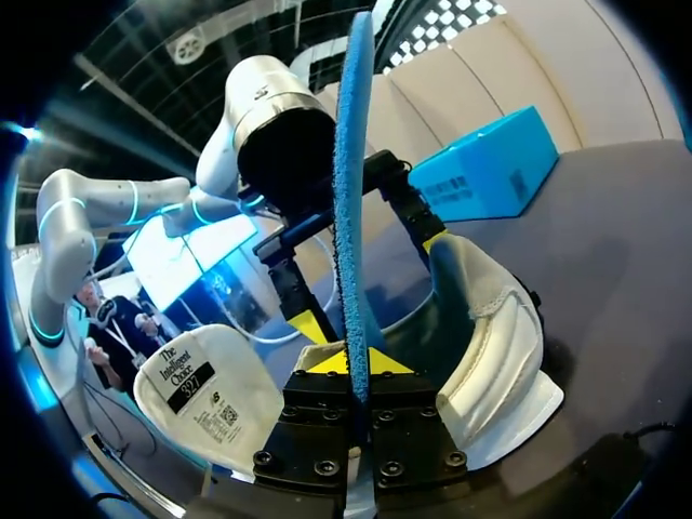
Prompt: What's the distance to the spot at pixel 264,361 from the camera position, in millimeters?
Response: Approximately 467 millimeters.

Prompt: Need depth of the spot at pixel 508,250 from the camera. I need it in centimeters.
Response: Close to 25.6 centimeters.

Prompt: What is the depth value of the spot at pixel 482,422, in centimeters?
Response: 6.8 centimeters or so.

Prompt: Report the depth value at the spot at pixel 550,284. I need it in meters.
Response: I'd say 0.164 meters.

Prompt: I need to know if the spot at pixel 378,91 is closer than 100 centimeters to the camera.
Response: no

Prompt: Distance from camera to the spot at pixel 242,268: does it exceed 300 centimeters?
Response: no

